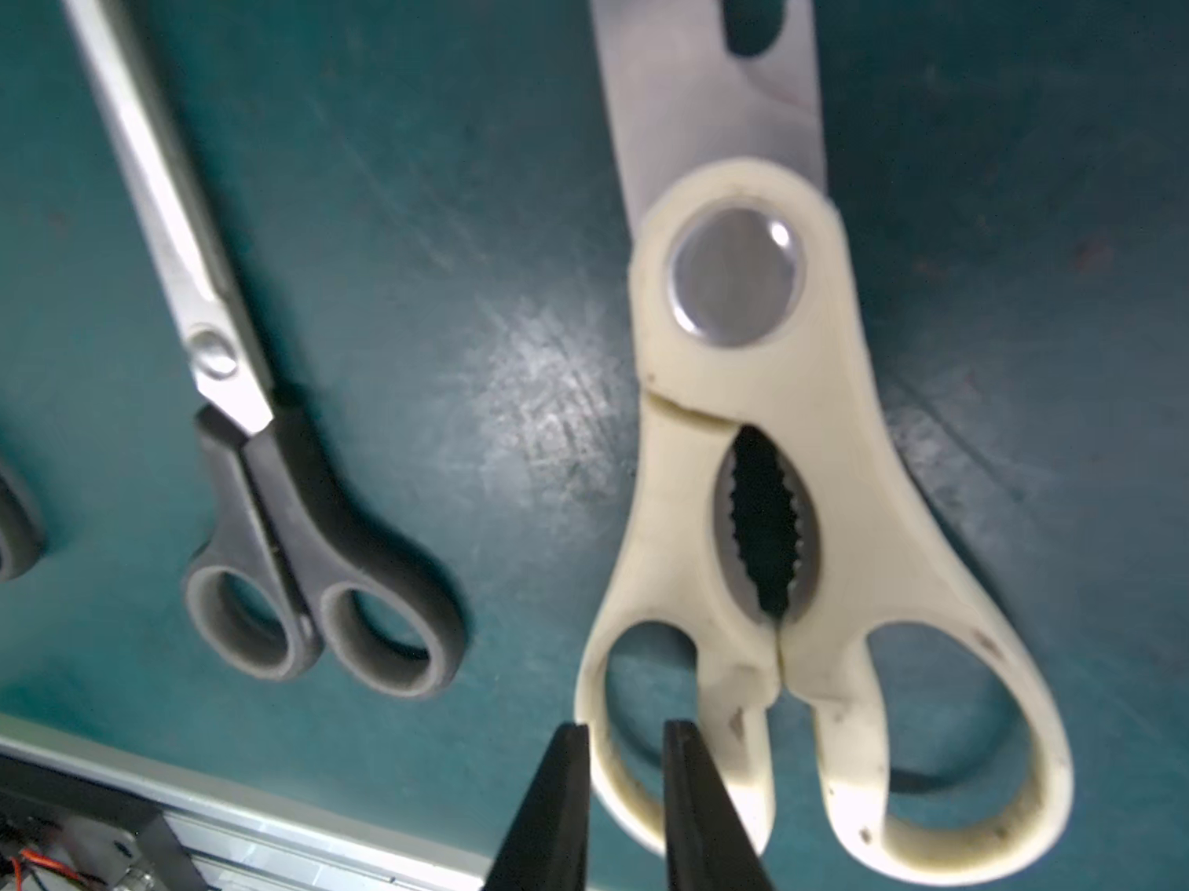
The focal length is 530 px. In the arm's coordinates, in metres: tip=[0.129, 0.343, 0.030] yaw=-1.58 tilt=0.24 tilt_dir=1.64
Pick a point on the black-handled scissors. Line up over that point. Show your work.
Black-handled scissors: pixel (294, 541)
Spot straight below the gripper: (649, 680)
Offset right in the picture ~ -0.068 m
Offset up in the picture ~ 0.029 m
Picture right, in the arm's axes = (cos(yaw), sin(yaw)) = (cos(-1.58), sin(-1.58)) = (-0.009, -1.000)
Picture up, in the arm's axes = (-sin(yaw), cos(yaw)) = (1.000, -0.009)
Move = offset right * picture right + offset up * picture up = -0.068 * (-0.009, -1.000) + 0.029 * (1.000, -0.009) = (0.030, 0.068) m
Goal = tip + move = (0.129, 0.343) + (0.030, 0.068) = (0.159, 0.411) m
Length of the move = sqrt(0.030**2 + 0.068**2) = 0.074 m
Lined up to begin with (within 0.02 m)? 0.074 >= 0.02, so no
